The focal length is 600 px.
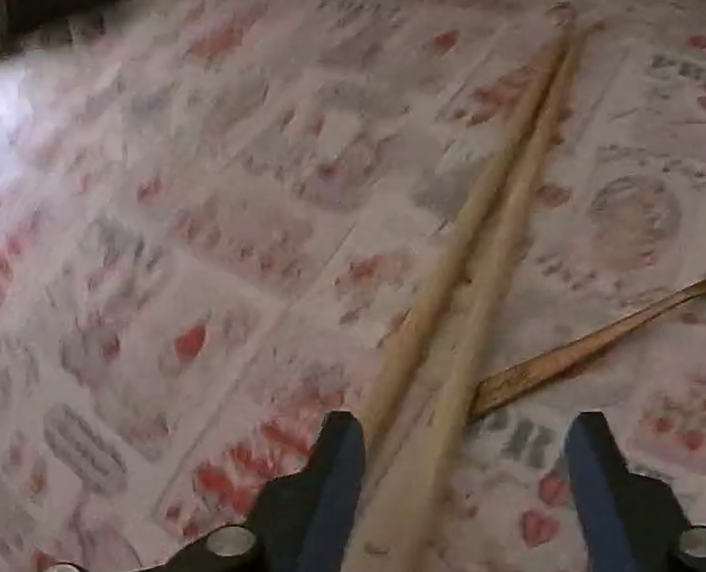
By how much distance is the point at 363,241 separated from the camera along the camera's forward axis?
192mm

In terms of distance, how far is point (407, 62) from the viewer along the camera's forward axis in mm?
245

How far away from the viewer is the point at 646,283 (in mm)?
155

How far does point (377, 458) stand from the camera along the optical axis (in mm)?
149

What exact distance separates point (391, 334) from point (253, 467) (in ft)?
0.176

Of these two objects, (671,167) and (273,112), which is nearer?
(671,167)

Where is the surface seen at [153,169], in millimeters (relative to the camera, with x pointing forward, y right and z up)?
(249, -88, 49)

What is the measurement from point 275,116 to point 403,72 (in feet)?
0.186

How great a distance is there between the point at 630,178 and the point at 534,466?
10.1 centimetres

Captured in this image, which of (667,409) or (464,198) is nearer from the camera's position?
(667,409)

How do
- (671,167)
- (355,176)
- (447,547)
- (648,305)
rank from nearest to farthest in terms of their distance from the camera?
(447,547) < (648,305) < (671,167) < (355,176)

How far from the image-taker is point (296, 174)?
219mm

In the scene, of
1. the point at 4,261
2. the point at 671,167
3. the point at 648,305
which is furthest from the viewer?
the point at 4,261

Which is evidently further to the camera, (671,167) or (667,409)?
(671,167)

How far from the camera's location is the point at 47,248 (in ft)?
0.787

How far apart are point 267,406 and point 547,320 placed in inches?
3.21

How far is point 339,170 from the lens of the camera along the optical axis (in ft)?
0.703

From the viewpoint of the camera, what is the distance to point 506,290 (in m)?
0.167

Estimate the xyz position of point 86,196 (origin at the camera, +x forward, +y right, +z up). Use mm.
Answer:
(253, -123, 39)

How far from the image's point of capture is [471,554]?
12.8cm

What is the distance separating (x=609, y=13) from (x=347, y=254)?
0.552 feet

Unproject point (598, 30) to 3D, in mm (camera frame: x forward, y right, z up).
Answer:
(229, 103, 112)

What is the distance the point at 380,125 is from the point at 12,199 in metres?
0.198
